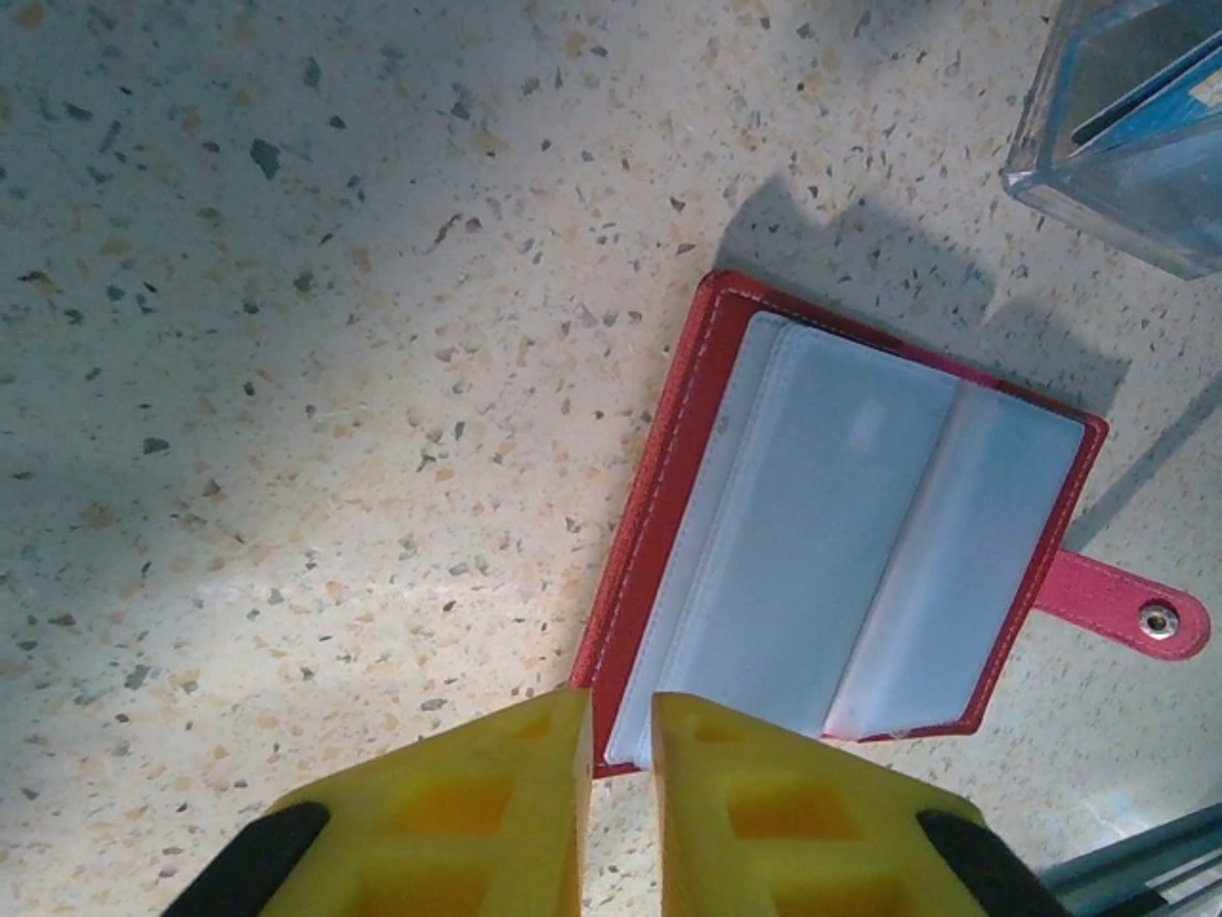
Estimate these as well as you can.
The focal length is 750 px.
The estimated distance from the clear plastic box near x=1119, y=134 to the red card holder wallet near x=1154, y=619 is fifteen centimetres.
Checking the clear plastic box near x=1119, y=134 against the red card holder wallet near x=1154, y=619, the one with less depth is the clear plastic box.
